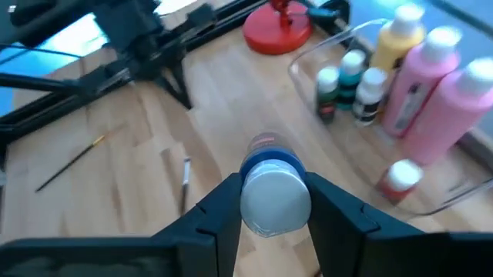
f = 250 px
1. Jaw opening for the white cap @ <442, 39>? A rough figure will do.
I'd put it at 3 cm.
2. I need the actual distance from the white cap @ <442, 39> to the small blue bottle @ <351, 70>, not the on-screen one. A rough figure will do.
I get 11 cm.
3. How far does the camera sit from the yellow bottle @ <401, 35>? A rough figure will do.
The camera is 28 cm from the yellow bottle @ <401, 35>.
